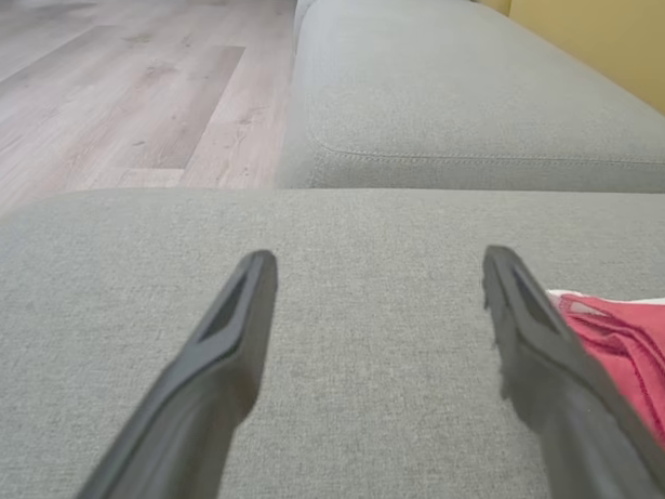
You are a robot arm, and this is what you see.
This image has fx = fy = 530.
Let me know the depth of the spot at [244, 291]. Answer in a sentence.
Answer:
From the lens, the spot at [244, 291] is about 9.1 centimeters away.
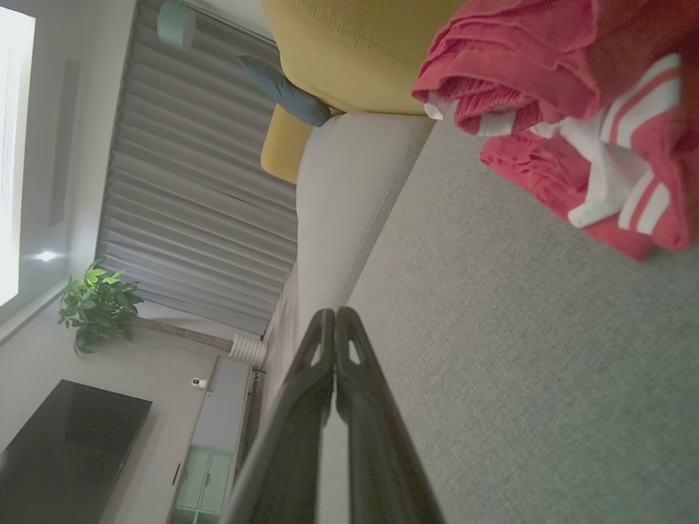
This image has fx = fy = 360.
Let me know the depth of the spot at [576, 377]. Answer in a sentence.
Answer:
From the lens, the spot at [576, 377] is about 15.5 centimeters away.
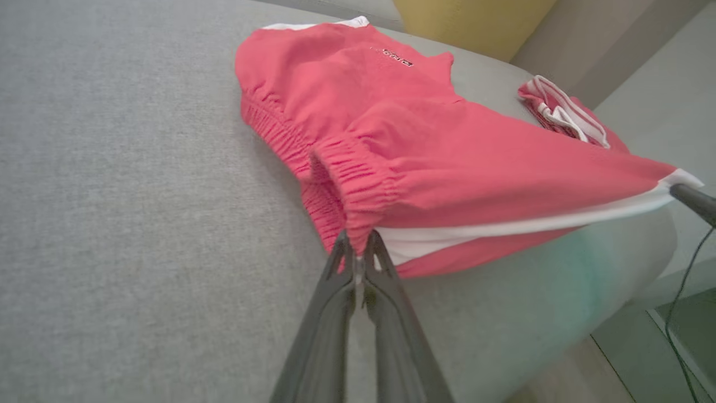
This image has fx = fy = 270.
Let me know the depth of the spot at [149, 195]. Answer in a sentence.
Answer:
From the lens, the spot at [149, 195] is about 14.5 centimeters away.
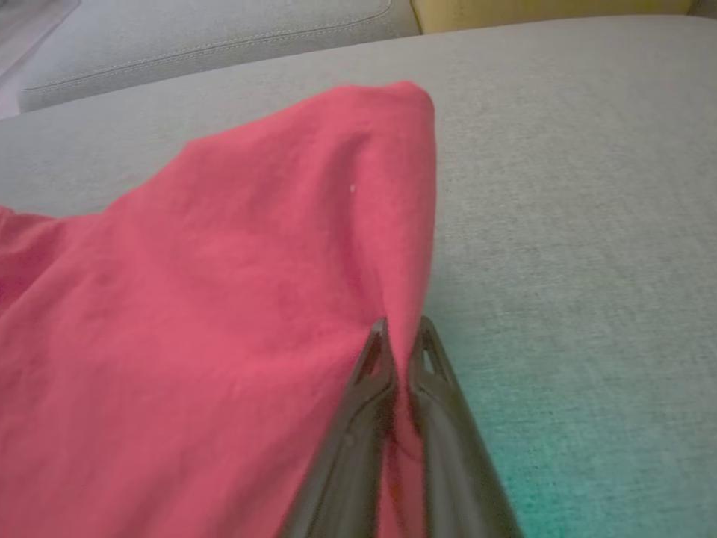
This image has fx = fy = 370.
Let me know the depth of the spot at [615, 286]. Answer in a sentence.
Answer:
From the lens, the spot at [615, 286] is about 13.7 centimeters away.
